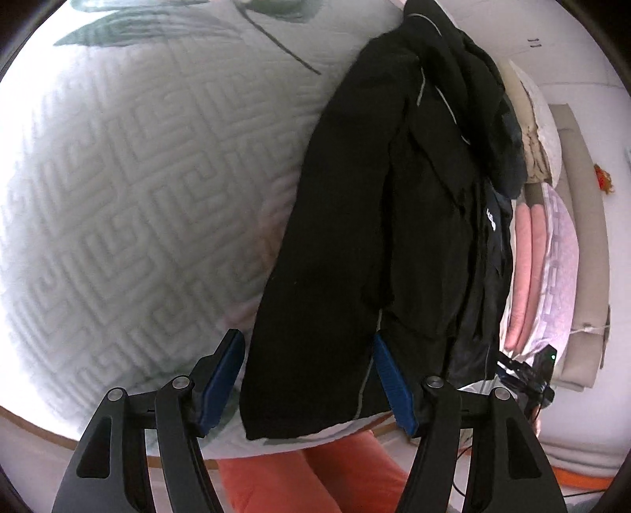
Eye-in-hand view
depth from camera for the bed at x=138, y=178 7 cm
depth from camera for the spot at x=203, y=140 9 cm
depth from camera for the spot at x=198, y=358 9 cm
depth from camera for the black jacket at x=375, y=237 14 cm
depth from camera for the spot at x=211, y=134 9 cm
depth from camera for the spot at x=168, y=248 9 cm
